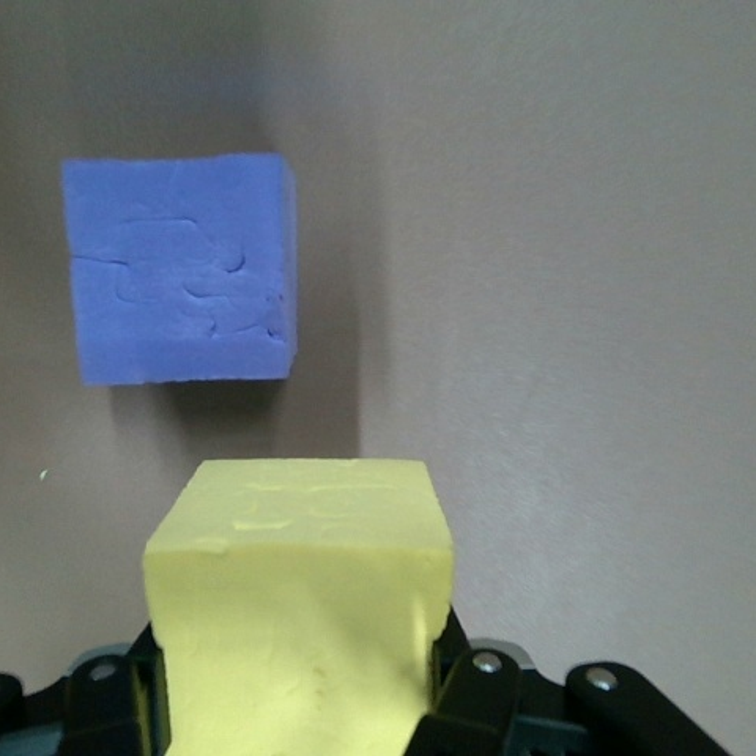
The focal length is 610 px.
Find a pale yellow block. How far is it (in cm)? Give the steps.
Position in the image: (300, 574)
Endpoints: (150, 607), (448, 607)
Size in pixels = 448 - 150 = 298 px
True size ≈ 5.8 cm
Distance = focal length * true size / size in pixels = 610 * 5.8 / 298 = 11.9 cm
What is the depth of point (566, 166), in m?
0.214
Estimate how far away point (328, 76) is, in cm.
21.0
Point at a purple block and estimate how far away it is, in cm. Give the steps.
Position in the image: (183, 255)
Endpoints: (178, 161), (185, 380)
Size in pixels = sqrt((185 - 178)^2 + (380 - 161)^2) = 219 px
True size ≈ 5.9 cm
Distance = focal length * true size / size in pixels = 610 * 5.9 / 219 = 16.4 cm
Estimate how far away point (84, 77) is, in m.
0.211
